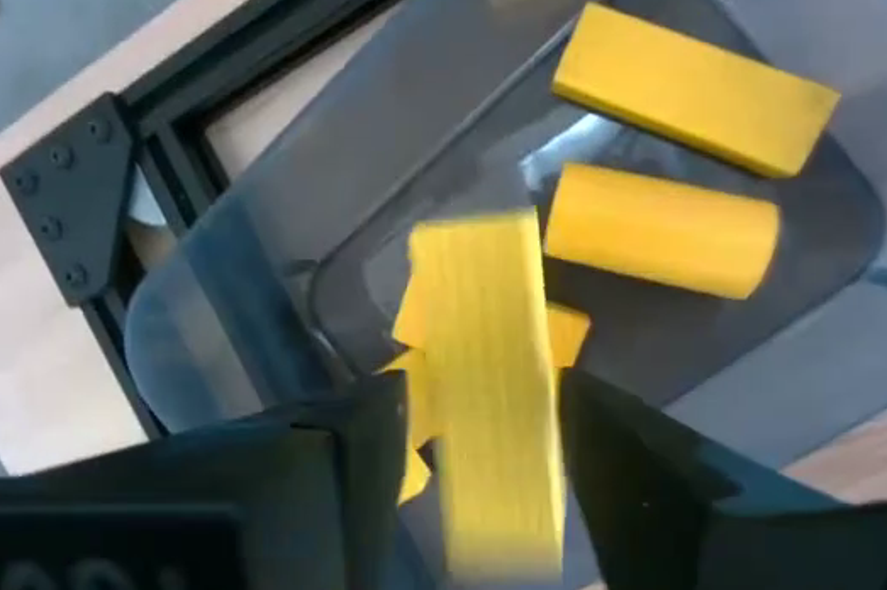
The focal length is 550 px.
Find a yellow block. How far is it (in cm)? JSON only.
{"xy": [641, 73], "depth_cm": 16.2}
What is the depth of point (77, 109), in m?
0.23
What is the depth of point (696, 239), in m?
0.15
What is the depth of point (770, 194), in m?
0.18
